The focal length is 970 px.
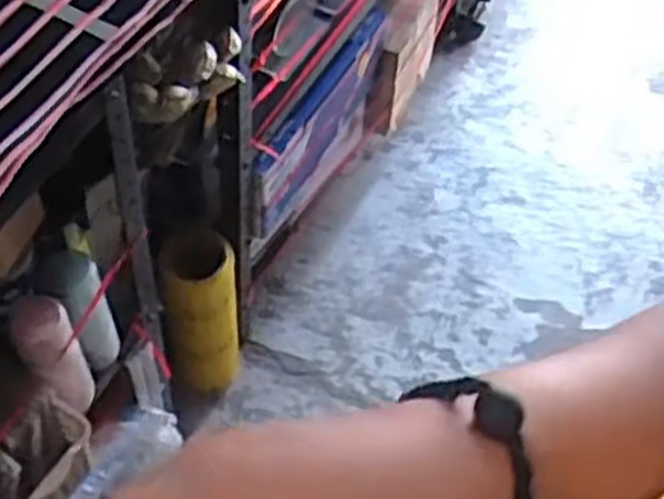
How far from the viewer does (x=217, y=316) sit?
1.36 meters

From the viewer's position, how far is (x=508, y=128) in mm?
1888

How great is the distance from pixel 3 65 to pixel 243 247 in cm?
61.8

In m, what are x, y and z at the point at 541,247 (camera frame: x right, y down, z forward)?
(0.355, -0.008, 1.717)

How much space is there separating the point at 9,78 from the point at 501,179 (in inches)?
45.29

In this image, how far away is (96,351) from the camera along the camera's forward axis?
1.04m

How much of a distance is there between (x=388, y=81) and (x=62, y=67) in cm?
83.6

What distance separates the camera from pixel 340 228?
1720mm

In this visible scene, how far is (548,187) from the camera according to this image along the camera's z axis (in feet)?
5.89

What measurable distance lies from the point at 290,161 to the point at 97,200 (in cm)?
29.0

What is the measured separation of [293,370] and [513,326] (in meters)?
0.36

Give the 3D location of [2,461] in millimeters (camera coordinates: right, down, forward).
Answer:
(-312, 199, 924)

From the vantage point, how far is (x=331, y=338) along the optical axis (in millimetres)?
1586

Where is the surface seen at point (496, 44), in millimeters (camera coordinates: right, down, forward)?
(338, -426, 2015)

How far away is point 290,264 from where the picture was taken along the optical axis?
167.0cm

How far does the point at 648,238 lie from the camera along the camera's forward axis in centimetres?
174.1

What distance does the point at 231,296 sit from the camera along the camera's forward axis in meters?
1.37

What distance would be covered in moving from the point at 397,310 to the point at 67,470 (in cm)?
79.3

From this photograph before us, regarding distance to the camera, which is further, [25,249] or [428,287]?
[428,287]
